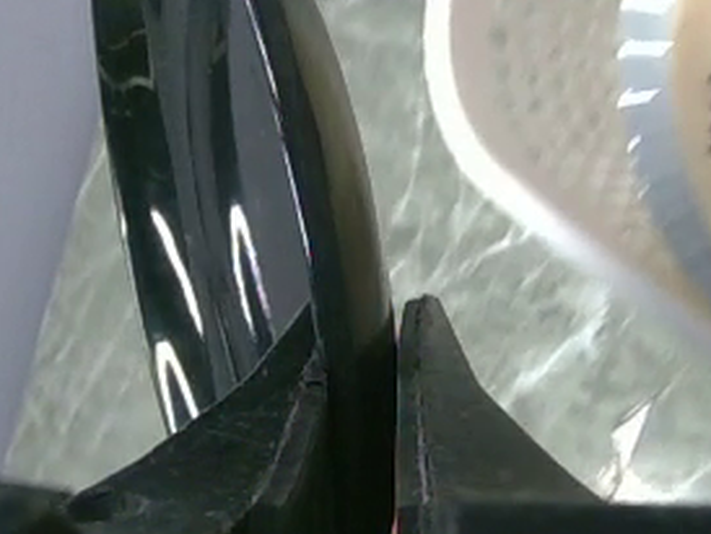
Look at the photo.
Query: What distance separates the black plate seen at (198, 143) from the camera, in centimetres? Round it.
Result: 21 cm
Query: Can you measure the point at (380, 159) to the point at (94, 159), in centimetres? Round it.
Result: 32 cm
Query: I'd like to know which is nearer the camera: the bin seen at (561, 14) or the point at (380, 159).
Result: the bin seen at (561, 14)
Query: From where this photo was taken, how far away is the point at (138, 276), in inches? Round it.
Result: 10 in
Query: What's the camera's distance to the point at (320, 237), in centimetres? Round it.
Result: 12 cm
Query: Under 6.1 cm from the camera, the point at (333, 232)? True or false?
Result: false
